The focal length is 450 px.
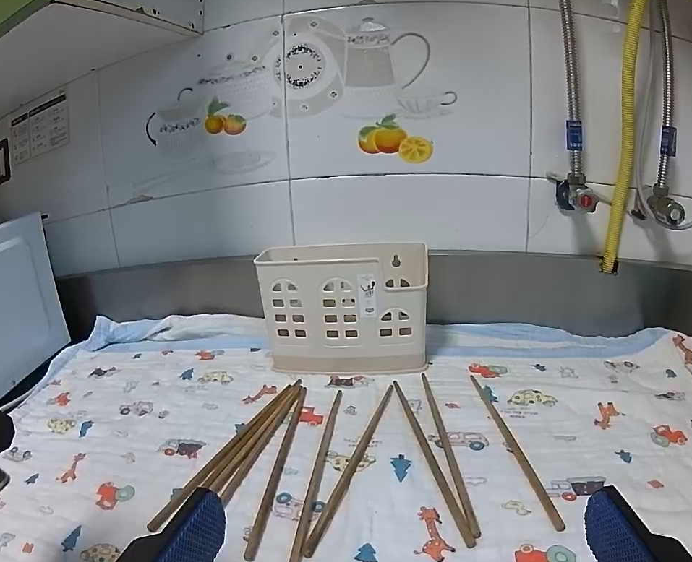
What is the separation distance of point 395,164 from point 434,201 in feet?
0.240

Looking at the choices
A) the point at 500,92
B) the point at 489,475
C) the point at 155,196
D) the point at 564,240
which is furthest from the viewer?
the point at 155,196

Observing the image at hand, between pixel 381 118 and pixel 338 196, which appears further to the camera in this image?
pixel 338 196

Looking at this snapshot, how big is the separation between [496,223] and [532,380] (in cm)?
22.9

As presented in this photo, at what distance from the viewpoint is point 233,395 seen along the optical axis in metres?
0.498

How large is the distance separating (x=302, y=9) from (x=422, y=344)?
49.2cm

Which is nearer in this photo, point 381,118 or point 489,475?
point 489,475

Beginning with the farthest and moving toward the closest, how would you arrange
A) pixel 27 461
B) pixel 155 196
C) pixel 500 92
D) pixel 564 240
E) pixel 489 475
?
pixel 155 196, pixel 564 240, pixel 500 92, pixel 27 461, pixel 489 475

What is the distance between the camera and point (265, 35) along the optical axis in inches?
22.22

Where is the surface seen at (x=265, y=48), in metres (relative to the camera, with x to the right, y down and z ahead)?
(-0.122, -0.337, 0.572)

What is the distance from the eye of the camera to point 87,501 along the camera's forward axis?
33.1 cm

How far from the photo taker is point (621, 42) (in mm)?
468

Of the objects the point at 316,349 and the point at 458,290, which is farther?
the point at 458,290

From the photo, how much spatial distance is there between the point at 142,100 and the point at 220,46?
0.152 m

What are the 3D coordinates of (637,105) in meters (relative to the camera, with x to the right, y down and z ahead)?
(0.387, -0.268, 0.491)

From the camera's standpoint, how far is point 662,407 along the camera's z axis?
38.7cm

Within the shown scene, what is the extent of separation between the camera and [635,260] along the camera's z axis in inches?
21.82

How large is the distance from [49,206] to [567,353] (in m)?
0.912

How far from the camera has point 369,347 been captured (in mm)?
513

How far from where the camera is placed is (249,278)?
2.135ft

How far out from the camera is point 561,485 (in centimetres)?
31.0

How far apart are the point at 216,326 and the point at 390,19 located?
50.4cm

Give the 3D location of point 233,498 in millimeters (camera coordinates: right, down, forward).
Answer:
(-101, 180, 338)
